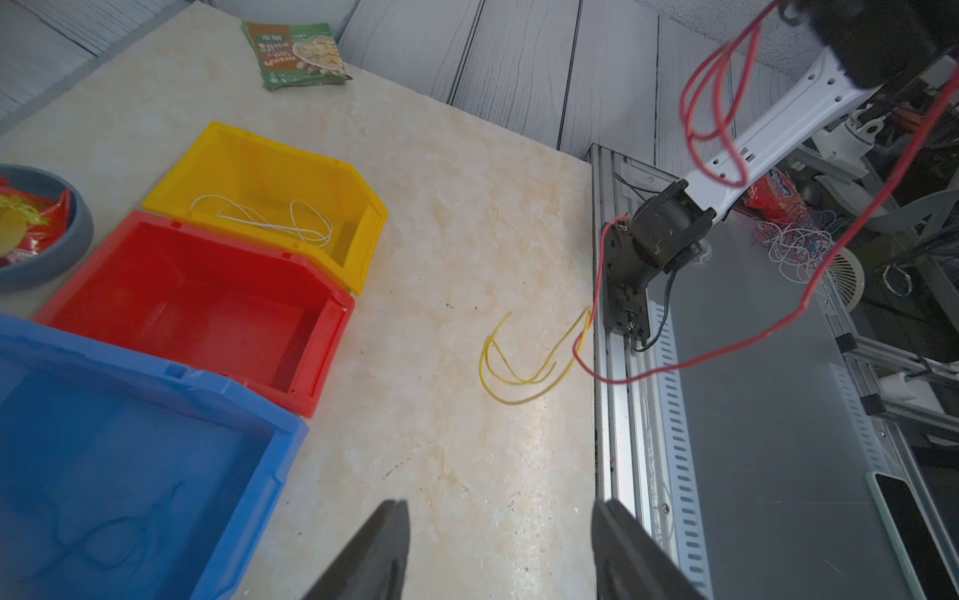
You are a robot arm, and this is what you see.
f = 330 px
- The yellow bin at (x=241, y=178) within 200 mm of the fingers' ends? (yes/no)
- no
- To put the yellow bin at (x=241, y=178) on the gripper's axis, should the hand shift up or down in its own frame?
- up
